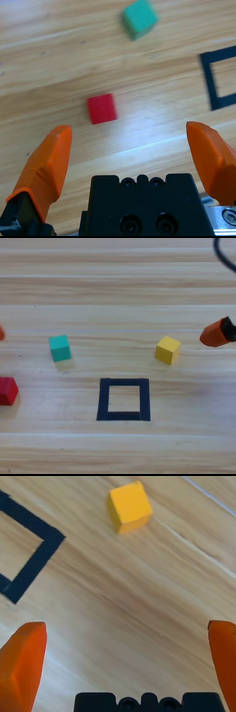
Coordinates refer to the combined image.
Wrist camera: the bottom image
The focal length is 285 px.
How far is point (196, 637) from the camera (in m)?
0.36
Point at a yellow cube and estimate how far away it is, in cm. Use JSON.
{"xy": [129, 506], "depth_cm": 31.5}
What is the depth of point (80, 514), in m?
0.35
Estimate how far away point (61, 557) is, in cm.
34.5
